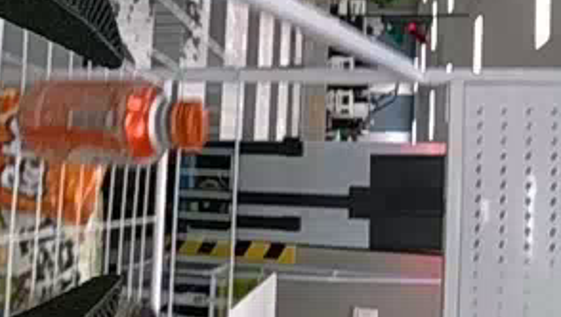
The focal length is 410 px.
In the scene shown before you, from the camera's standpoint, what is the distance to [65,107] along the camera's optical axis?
294 millimetres

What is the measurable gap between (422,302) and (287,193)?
3.424ft

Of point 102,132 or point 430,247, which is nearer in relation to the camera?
point 102,132

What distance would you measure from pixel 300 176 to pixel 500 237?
5.757ft

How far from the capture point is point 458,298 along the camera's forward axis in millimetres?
439

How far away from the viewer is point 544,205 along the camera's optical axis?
42.8cm

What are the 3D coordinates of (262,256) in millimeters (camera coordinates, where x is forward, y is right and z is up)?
(2196, -96, -526)

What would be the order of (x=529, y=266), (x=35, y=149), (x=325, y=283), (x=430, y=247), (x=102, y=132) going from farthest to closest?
1. (x=325, y=283)
2. (x=430, y=247)
3. (x=529, y=266)
4. (x=35, y=149)
5. (x=102, y=132)

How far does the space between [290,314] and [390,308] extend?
507mm

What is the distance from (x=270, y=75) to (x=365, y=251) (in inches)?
68.92

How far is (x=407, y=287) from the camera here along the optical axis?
6.550ft

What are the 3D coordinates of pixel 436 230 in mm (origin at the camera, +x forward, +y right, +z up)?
(1363, 519, -240)

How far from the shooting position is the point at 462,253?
0.441m

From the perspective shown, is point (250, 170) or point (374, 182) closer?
point (374, 182)

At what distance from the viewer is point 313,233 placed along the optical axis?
2.147m

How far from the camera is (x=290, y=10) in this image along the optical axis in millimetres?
304

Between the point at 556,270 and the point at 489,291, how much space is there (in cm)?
7.1

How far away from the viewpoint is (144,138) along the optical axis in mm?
289

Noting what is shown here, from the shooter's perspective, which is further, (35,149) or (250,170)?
(250,170)

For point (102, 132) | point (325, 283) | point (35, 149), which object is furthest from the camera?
point (325, 283)

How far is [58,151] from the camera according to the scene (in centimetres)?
30.5

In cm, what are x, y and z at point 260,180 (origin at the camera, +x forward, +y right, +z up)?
(223.6, -10.7, -12.0)

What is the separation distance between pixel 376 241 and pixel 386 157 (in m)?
0.298
